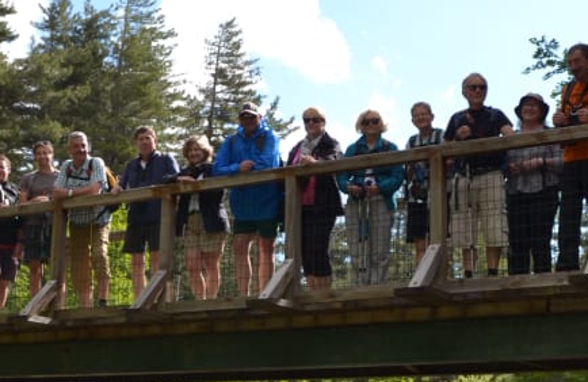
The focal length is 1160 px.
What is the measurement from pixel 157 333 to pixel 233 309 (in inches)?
46.5

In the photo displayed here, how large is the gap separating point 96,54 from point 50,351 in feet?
125

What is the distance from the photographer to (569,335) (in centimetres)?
891

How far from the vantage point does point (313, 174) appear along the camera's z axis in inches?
386

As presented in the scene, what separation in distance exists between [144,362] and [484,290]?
148 inches

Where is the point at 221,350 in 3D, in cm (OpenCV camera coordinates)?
(-67, 148, 1070)

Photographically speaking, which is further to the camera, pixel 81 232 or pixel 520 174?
pixel 81 232

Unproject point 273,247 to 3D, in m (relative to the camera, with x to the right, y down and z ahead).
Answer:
(-0.19, 0.50, 10.39)

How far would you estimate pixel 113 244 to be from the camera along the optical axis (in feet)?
44.6

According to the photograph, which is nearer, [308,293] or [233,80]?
[308,293]

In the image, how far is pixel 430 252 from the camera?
8992mm

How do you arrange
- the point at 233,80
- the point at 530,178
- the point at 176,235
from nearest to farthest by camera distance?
the point at 530,178 < the point at 176,235 < the point at 233,80

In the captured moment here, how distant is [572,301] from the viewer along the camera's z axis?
8.86 meters

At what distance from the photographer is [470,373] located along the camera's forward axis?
1009 cm

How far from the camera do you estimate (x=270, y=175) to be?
32.7ft

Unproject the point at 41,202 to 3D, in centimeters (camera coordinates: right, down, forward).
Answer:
(-254, 11, 1155)

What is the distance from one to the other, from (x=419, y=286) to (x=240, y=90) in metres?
44.9

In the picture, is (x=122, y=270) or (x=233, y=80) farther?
(x=233, y=80)

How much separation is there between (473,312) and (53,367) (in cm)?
468

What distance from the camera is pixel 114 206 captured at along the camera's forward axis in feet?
37.5

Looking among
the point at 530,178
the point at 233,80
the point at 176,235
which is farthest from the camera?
the point at 233,80

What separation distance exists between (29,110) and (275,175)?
36.3m

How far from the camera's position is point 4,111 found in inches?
1723
